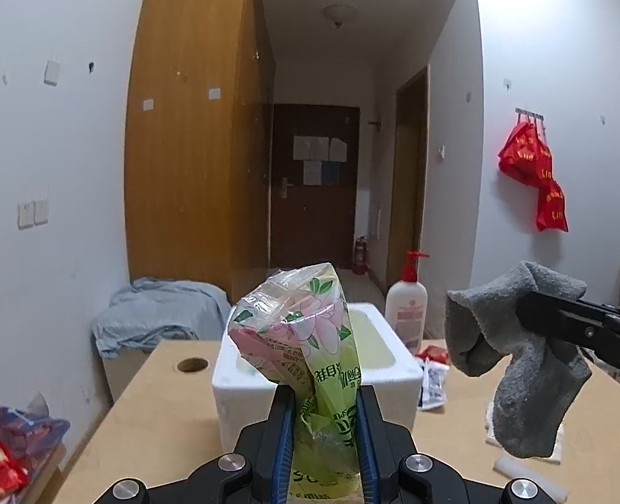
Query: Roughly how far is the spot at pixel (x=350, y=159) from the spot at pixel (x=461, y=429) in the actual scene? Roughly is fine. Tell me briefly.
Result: Best guess: 13ft.
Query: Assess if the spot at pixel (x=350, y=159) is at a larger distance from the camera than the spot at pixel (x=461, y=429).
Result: yep
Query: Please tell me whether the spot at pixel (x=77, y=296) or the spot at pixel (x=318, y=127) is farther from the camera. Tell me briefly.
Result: The spot at pixel (x=318, y=127) is farther.
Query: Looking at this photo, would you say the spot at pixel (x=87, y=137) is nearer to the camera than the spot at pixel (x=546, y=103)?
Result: yep
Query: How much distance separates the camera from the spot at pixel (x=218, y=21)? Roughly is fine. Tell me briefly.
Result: It's roughly 5ft from the lens.
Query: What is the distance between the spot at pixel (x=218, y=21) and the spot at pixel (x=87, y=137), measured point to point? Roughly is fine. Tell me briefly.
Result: Just about 3ft.
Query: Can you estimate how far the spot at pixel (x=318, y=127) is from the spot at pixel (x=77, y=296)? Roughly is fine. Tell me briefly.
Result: 12ft
